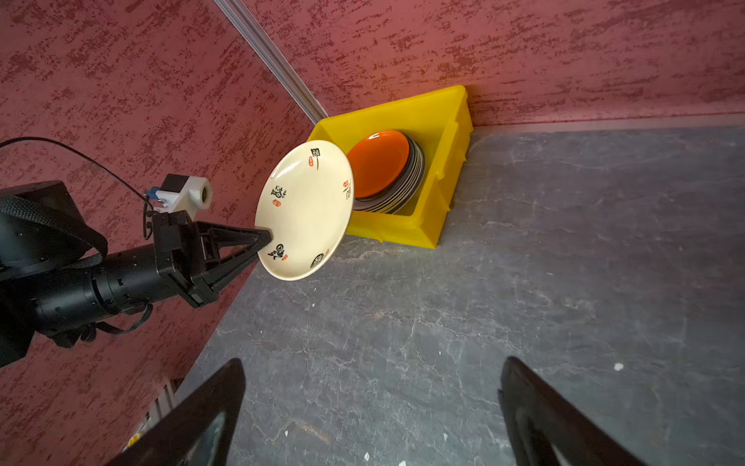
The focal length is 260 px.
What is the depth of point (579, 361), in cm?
26.2
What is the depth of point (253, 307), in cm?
57.7
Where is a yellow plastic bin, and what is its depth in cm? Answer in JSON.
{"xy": [433, 119], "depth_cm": 47.4}
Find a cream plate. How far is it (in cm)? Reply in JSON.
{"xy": [306, 201], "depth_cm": 31.8}
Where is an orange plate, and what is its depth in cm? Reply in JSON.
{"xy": [378, 156], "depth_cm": 50.0}
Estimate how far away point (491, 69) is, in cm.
40.3
